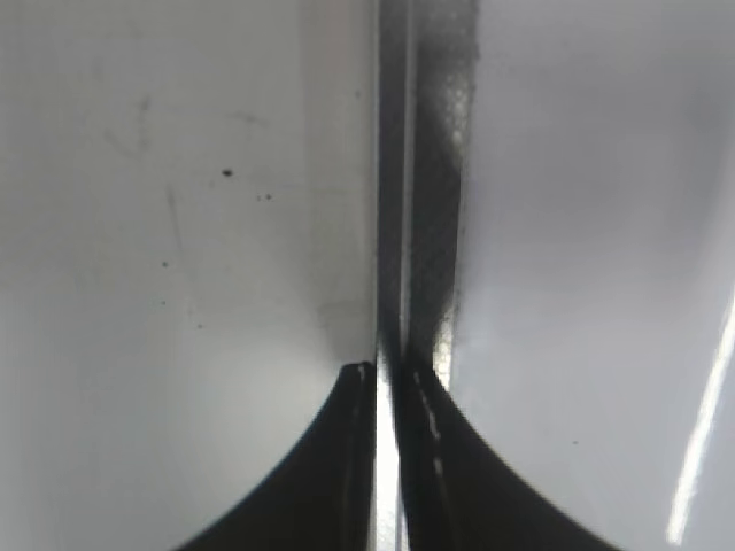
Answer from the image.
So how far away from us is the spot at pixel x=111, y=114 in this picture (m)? 0.103
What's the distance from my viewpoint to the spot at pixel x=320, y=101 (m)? 0.105
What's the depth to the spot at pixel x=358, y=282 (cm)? 12.0
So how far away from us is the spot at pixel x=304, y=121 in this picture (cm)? 10.7
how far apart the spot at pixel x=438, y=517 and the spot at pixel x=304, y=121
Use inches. 2.8
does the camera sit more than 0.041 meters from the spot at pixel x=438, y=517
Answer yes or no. yes
